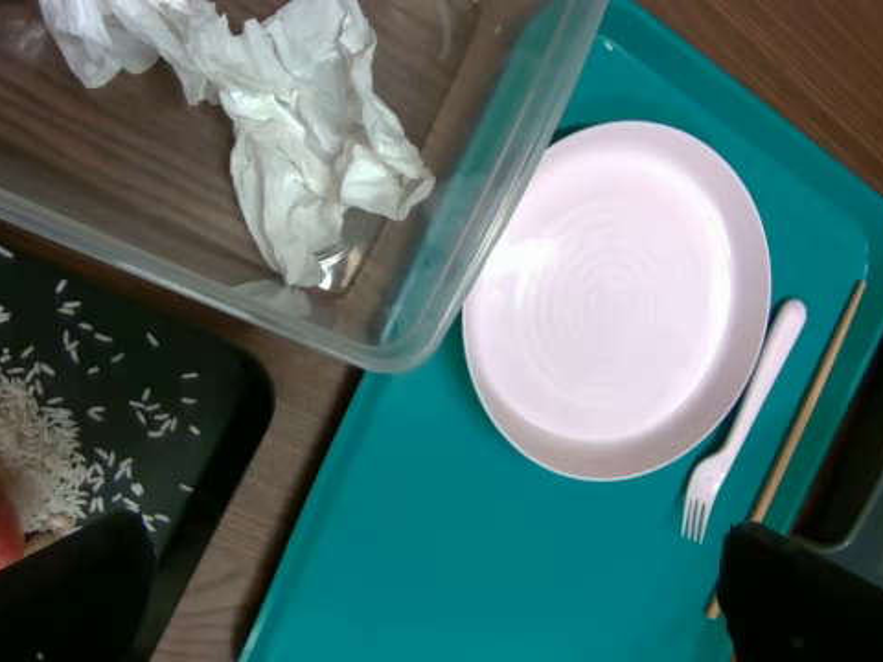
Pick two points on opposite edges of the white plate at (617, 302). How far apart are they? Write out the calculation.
Real span ≈ 18.7 cm
Edge pixels: (541, 462), (709, 148)
Apparent span = √((709 − 541)² + (462 − 148)²) = 356 px
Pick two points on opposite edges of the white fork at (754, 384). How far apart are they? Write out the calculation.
Real span ≈ 16.1 cm
Edge pixels: (684, 536), (794, 299)
Apparent span = √((794 − 684)² + (536 − 299)²) = 261 px
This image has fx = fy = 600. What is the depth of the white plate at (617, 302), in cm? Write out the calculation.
Distance = focal length × real span ÷ apparent span = 600 × 18.7 ÷ 356 = 31.5 cm
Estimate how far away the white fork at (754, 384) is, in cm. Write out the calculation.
Distance = focal length × real span ÷ apparent span = 600 × 16.1 ÷ 261 = 37.0 cm
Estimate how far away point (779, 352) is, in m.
0.365
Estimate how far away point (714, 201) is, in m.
0.324
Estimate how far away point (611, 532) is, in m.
0.357
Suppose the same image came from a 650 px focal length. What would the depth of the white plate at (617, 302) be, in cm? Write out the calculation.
Distance = focal length × real span ÷ apparent span = 650 × 18.7 ÷ 356 = 34.1 cm
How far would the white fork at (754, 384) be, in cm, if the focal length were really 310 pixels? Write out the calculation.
Distance = focal length × real span ÷ apparent span = 310 × 16.1 ÷ 261 = 19.1 cm
